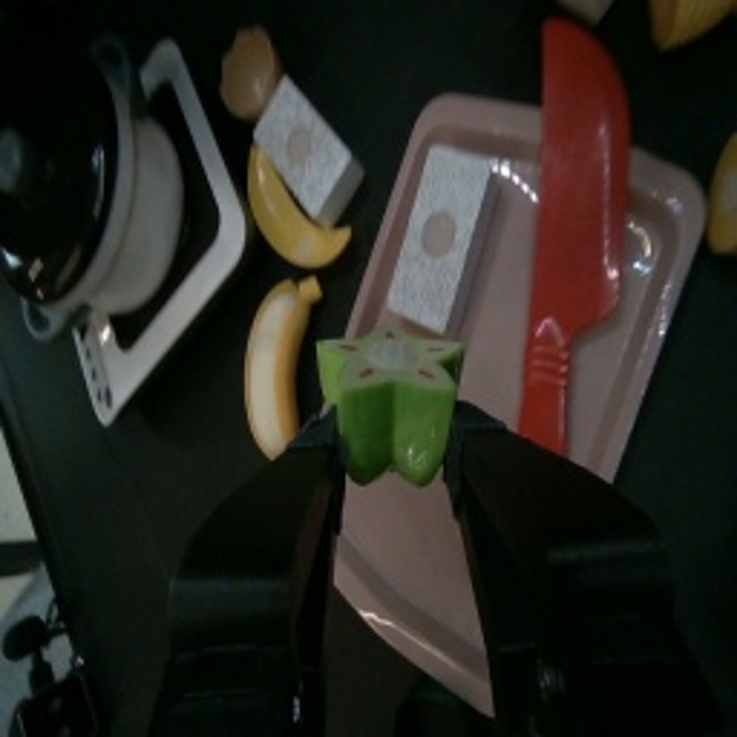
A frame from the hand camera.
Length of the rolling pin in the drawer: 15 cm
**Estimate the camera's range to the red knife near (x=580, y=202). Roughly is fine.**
The camera is 22cm from the red knife near (x=580, y=202).

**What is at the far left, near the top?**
It is a toy cooking pot with a dark lid.

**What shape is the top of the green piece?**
A five-pointed star.

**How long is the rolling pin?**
The rolling pin is 15 cm long.

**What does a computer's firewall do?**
A firewall filters network traffic to block unwanted connections.

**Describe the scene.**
A black gripper holds a green star-shaped toy fruit piece above a pink tray. A red toy knife and a pale block lie on the tray, with toy banana pieces, another block and a pot on a white-framed stand to the left. Everything sits on a dark surface.

